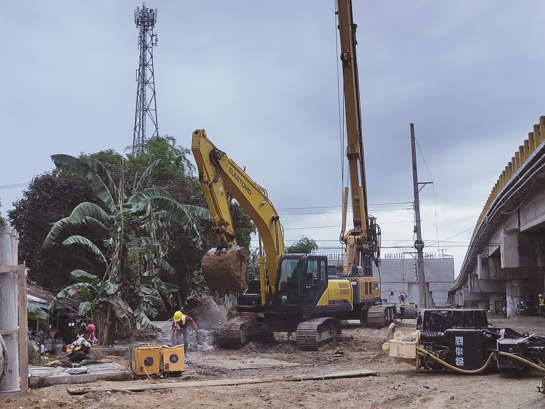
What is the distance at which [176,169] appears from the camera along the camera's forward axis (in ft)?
96.1

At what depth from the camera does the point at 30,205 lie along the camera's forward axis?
4011 cm

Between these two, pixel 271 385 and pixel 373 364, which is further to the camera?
pixel 373 364

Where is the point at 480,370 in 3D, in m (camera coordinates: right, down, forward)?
(4.25, 3.37, 15.47)

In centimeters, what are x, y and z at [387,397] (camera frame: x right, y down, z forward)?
(203, 337, 1344)

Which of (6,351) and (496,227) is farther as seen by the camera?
(496,227)

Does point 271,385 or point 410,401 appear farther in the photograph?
point 271,385

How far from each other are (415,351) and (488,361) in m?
1.54

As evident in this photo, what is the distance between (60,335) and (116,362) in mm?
10715

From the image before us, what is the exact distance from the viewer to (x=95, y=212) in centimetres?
2535

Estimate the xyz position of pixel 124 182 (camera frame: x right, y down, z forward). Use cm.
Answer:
(-587, -91, 3091)

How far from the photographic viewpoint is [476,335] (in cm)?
1566

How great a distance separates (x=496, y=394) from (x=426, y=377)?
110 inches

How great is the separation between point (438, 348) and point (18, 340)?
864 cm

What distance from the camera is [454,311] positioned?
55.0 ft

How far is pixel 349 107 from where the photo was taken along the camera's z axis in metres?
27.4

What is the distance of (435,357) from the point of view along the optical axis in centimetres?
1586

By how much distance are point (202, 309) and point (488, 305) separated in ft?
59.6

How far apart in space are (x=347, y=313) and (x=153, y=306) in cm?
625

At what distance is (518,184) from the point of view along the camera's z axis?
62.9ft

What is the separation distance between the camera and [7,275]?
1185 cm

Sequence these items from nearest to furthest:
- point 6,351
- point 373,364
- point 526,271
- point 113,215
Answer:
1. point 6,351
2. point 373,364
3. point 113,215
4. point 526,271

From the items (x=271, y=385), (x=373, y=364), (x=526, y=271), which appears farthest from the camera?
(x=526, y=271)
